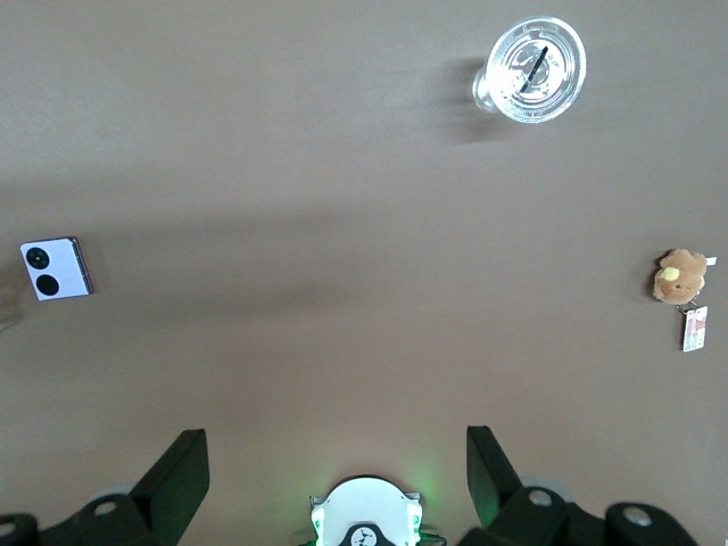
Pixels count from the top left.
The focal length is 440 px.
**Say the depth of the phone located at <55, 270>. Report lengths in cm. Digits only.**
61.2

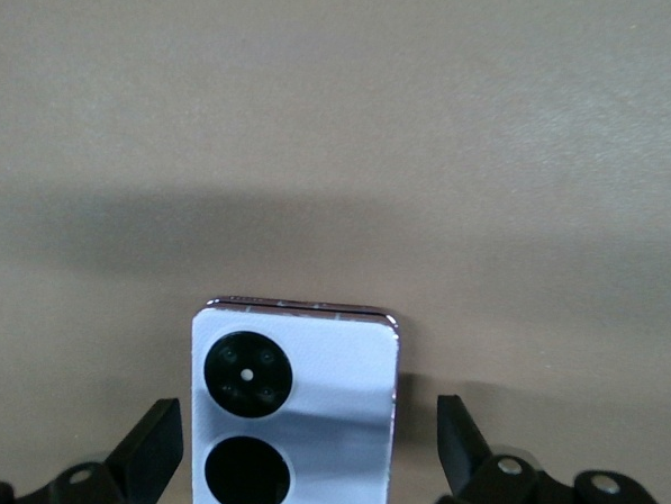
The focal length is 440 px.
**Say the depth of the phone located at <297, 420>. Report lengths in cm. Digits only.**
14.8

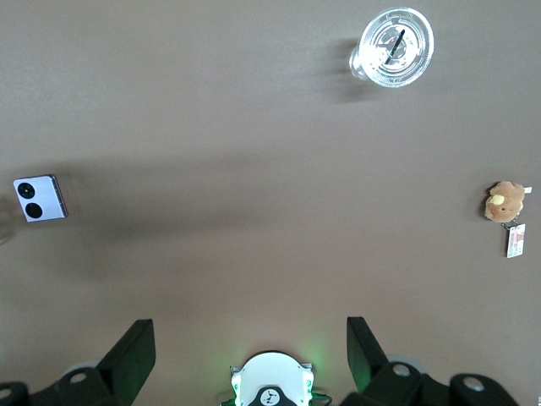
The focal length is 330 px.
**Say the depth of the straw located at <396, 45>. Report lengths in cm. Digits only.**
41.6

